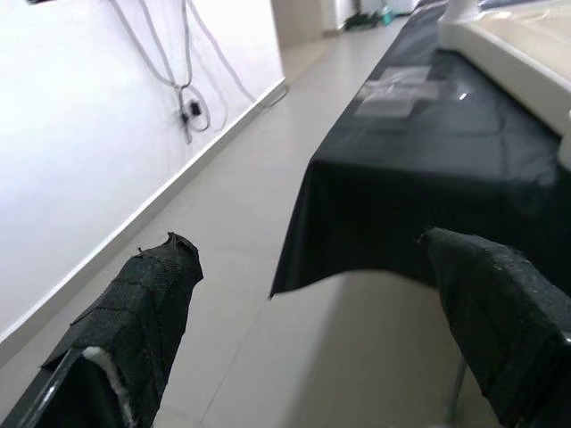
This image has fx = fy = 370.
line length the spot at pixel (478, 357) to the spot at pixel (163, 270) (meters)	0.071
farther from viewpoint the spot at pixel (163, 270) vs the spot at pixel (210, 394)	spot at pixel (210, 394)
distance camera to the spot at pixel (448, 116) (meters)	0.338
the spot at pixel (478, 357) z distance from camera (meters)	0.078
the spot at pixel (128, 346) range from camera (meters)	0.064
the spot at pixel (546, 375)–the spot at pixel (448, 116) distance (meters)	0.318
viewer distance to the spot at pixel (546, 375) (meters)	0.061
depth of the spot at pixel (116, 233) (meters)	1.371
